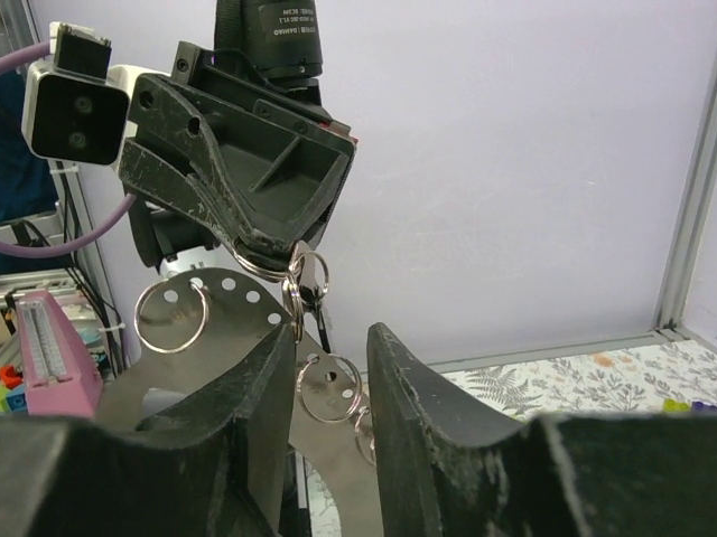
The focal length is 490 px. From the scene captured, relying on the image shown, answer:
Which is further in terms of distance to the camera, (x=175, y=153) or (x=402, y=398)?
(x=175, y=153)

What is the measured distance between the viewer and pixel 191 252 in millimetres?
557

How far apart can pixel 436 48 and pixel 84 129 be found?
23.58 inches

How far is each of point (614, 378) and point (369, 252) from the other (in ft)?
1.437

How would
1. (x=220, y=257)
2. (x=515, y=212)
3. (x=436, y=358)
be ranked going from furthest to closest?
1. (x=436, y=358)
2. (x=515, y=212)
3. (x=220, y=257)

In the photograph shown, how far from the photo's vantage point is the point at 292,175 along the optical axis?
8.22 inches

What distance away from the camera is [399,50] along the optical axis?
2.323 feet

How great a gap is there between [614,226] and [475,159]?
295 mm

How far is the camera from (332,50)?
2.277ft

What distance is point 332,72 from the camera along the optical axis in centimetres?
70.4

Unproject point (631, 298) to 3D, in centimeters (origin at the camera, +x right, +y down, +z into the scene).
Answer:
(51.6, 5.6, 94.1)

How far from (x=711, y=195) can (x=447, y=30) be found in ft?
1.759

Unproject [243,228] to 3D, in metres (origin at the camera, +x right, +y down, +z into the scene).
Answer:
(-0.038, -0.013, 0.160)

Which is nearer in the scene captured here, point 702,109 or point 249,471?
point 249,471

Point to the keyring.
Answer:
(299, 269)

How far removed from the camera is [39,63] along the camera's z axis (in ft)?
0.705

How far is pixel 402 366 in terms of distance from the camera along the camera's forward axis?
10.6 centimetres

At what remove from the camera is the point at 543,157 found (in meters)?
0.804
